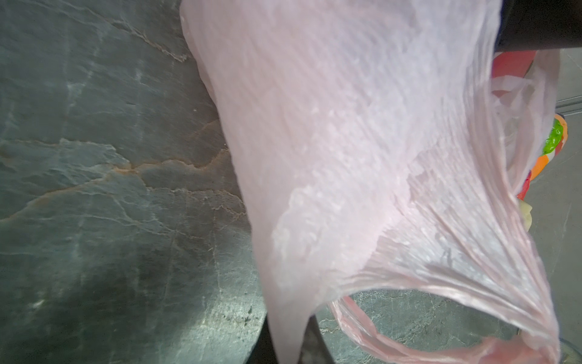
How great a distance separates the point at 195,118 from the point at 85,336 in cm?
10.9

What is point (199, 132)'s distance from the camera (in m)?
0.123

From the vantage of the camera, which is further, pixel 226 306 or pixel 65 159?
pixel 226 306

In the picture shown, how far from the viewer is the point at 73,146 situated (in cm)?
9.3

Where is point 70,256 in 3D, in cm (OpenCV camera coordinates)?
(-9.7, 3.4, 8.9)

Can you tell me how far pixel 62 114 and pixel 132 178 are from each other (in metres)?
0.037

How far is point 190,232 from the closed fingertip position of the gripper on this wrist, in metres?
0.063

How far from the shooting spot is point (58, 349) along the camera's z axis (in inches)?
3.35

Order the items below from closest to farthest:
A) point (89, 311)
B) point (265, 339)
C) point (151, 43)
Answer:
1. point (265, 339)
2. point (89, 311)
3. point (151, 43)

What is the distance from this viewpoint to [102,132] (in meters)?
0.099

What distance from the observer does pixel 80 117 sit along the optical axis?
9.5 cm

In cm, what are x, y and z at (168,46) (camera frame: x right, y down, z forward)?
(-7.0, -6.9, 11.8)

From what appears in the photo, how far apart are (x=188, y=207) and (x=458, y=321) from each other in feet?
1.276

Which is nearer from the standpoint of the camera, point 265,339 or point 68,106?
point 265,339

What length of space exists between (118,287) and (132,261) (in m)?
0.011

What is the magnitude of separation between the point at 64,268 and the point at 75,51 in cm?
9.3

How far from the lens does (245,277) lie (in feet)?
0.427

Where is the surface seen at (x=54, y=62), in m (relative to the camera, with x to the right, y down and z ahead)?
(-0.107, -0.047, 0.092)

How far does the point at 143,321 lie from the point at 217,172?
79mm

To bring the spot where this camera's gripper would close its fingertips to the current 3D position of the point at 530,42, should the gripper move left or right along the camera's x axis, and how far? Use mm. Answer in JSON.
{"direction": "right", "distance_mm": 94}

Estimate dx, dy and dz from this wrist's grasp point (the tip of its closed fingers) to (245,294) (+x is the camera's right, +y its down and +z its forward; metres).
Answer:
(-0.027, 0.021, 0.035)

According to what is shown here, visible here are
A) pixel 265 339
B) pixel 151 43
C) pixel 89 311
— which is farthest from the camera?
pixel 151 43

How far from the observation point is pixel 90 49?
0.099m

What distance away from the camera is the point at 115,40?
0.345 feet

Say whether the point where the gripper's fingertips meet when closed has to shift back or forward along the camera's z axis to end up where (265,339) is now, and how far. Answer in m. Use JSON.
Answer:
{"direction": "back", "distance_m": 0.026}

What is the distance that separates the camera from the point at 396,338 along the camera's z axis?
0.209 metres

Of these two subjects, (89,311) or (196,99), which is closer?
(89,311)
